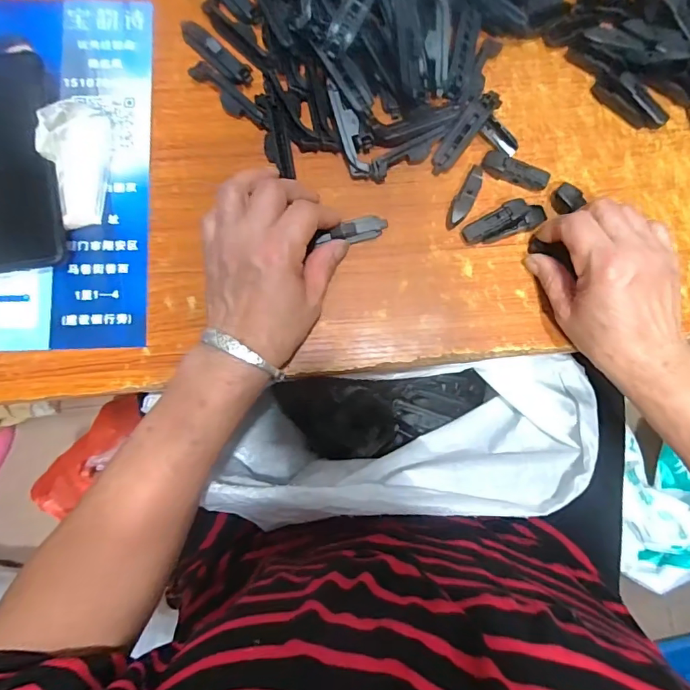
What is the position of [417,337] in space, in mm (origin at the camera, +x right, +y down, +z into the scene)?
(58, -6, 361)

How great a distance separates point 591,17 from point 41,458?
1.10 metres

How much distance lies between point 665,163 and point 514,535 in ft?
1.10

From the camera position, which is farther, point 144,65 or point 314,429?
point 314,429

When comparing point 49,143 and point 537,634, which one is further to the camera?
point 49,143

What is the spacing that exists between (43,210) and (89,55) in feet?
0.47

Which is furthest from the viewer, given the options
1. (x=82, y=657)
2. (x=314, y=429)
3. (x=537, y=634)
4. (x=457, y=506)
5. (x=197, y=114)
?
(x=314, y=429)

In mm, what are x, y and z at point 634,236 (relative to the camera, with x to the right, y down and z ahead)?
(189, -71, 289)

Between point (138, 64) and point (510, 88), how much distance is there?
30.9 centimetres

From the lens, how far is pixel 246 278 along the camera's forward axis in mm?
305

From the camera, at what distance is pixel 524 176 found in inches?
13.99

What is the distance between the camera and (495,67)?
0.38 metres

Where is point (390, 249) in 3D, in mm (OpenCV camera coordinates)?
(37, -75, 367)

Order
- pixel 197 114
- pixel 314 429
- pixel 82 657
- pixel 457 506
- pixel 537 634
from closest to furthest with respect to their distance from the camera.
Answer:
pixel 537 634, pixel 82 657, pixel 457 506, pixel 197 114, pixel 314 429

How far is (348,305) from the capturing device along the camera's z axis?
36.0cm

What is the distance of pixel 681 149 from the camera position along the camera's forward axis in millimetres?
368

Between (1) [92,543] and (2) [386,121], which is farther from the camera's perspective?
(2) [386,121]

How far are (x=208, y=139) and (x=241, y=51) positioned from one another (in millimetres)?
74

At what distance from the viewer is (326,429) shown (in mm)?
489

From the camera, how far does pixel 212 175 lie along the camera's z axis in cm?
38.4

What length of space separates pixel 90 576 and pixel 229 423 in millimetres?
110

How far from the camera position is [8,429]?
0.95 metres

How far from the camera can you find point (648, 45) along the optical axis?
14.37 inches
